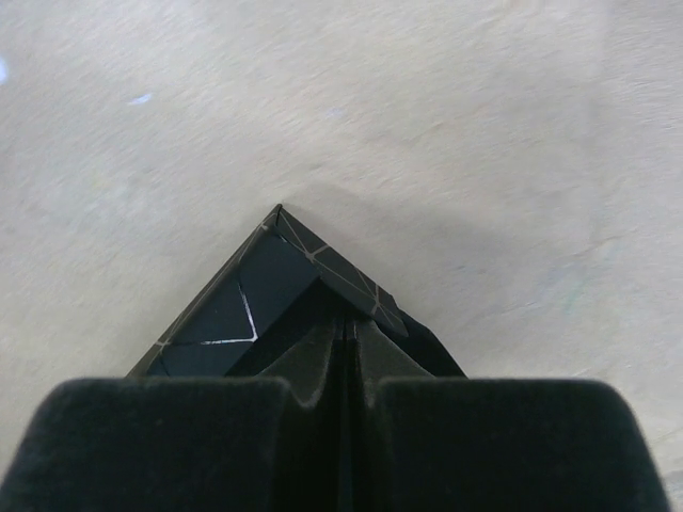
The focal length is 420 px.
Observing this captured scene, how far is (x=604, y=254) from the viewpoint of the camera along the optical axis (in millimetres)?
156

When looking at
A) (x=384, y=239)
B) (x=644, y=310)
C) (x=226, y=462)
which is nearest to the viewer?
(x=226, y=462)

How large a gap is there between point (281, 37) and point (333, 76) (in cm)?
1.8

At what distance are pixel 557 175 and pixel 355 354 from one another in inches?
3.87

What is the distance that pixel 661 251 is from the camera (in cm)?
15.8

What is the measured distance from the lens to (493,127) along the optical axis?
132 mm

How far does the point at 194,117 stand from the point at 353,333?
0.257 feet

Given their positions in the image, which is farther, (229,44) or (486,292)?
(486,292)

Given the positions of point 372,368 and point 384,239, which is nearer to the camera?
point 372,368

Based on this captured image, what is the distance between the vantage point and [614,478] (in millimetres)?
30

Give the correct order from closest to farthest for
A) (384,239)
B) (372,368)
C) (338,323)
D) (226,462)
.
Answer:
(226,462) → (372,368) → (338,323) → (384,239)

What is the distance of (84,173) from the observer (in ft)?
0.415

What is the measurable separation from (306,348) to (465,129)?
8.5 centimetres

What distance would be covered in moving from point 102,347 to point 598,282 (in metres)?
0.188

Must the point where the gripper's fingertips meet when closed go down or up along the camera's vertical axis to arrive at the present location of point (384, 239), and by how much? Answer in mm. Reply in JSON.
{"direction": "up", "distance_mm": 23}

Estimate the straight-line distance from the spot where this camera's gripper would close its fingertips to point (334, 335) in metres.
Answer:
0.044

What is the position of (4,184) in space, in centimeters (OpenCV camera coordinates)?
(-10.4, -2.4, 12.5)

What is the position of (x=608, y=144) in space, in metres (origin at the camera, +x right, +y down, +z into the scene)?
(0.087, -0.039, 0.138)

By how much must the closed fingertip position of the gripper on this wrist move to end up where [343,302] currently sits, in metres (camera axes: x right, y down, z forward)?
(0.000, -0.004, -0.026)

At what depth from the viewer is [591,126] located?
13.5 cm

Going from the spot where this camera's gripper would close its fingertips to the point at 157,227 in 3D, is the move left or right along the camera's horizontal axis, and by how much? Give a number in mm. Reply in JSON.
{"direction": "left", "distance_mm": 61}

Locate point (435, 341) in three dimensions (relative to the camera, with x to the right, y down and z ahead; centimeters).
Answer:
(3.3, 3.0, 15.8)

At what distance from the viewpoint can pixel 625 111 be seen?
0.134 m

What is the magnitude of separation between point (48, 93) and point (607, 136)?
0.172 m

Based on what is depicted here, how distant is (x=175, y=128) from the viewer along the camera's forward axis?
12.4cm

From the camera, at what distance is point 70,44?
0.112m

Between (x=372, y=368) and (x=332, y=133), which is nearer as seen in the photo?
(x=372, y=368)
